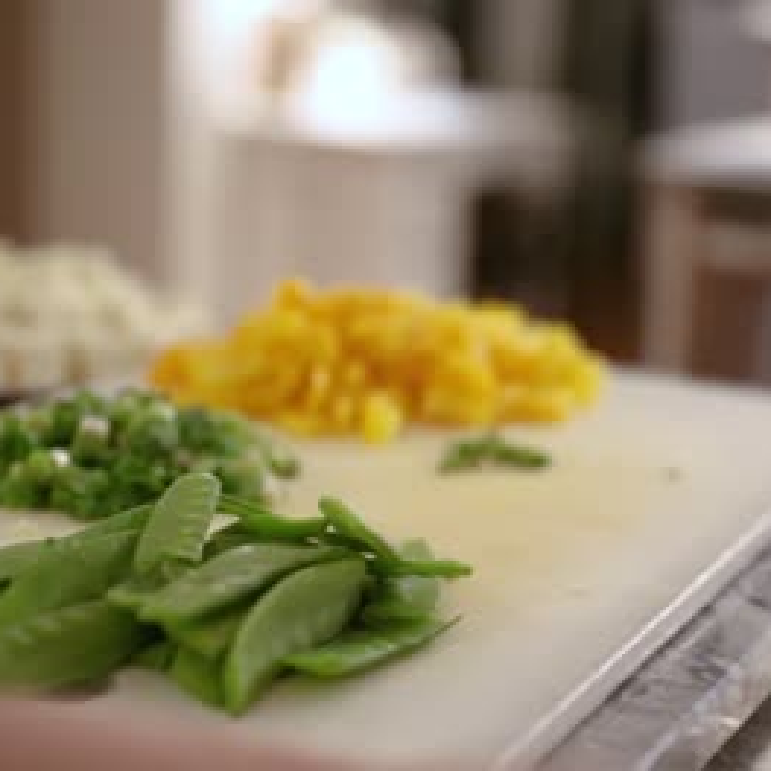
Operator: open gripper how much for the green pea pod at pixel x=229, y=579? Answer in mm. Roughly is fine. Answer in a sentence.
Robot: To fit around the green pea pod at pixel x=229, y=579, the fingers should spread 15 millimetres.
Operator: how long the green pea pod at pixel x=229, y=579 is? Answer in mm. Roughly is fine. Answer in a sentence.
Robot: Measured along its longest side, the green pea pod at pixel x=229, y=579 is about 68 millimetres.
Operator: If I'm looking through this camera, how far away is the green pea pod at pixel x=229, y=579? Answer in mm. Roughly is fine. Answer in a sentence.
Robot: The depth of the green pea pod at pixel x=229, y=579 is 848 millimetres.
